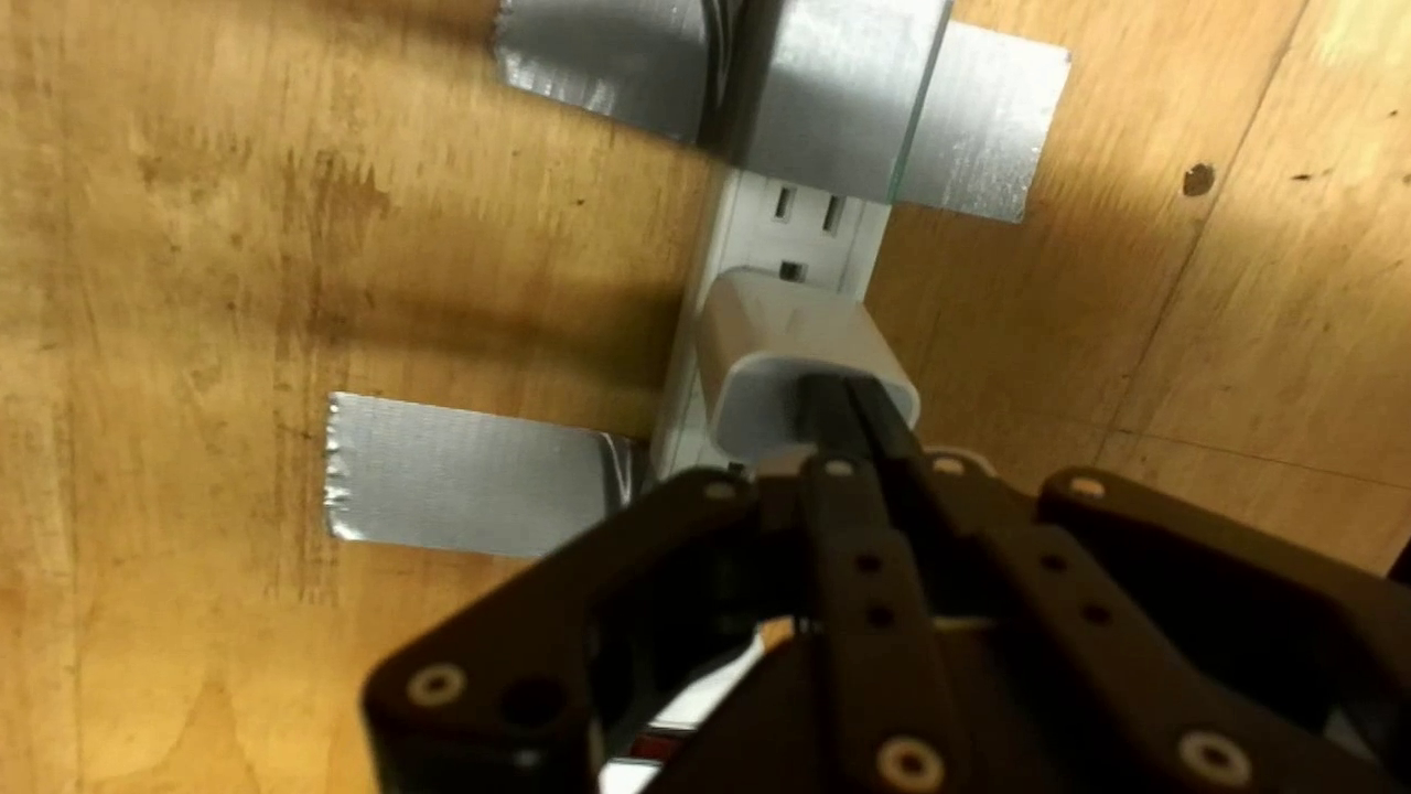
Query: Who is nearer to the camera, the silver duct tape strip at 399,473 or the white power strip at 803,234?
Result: The white power strip.
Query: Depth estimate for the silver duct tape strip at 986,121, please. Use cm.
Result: 23.2 cm.
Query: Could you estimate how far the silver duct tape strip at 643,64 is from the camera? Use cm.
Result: 21.4 cm.
